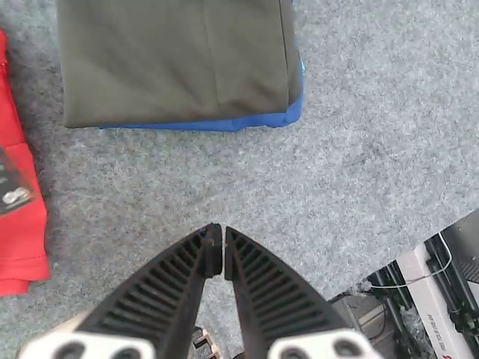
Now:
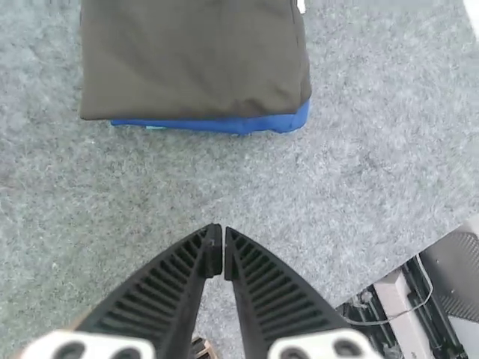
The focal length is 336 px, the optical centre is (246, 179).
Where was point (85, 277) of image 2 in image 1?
[86, 274]
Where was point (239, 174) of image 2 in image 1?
[234, 170]
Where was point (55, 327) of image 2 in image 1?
[61, 321]
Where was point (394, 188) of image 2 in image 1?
[401, 176]
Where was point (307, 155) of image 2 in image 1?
[306, 146]
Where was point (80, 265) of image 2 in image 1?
[80, 264]
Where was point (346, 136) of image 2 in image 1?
[349, 124]
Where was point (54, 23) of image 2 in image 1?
[35, 23]
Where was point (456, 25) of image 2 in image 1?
out of view
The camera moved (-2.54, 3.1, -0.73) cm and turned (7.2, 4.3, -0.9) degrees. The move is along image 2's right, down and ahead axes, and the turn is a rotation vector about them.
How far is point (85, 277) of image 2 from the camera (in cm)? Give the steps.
Match in image 1: (86, 274)
Lens distortion: small
Corrected for the turn = (86, 274) rotated by (-7.2, -4.3, 0.9) degrees = (43, 324)
Parallax in y = 324 - 277 = 47 px
Pixels from centre = 324 - 179 = 145 px
Depth = (focal length * move down - pixels from centre * move ahead) / parallax = (336 * 3.1 - 145 * (-0.73)) / 47 = (1041.6 - (-105.85)) / 47 = 1147.45 / 47 = 24.4 cm
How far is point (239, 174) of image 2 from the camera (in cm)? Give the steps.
Match in image 1: (234, 170)
Lens distortion: small
Corrected for the turn = (234, 170) rotated by (-7.2, -4.3, 0.9) degrees = (208, 212)
Parallax in y = 212 - 174 = 38 px
Pixels from centre = 212 - 179 = 33 px
Depth = (focal length * move down - pixels from centre * move ahead) / parallax = (336 * 3.1 - 33 * (-0.73)) / 38 = (1041.6 - (-24.09)) / 38 = 1065.69 / 38 = 28.0 cm
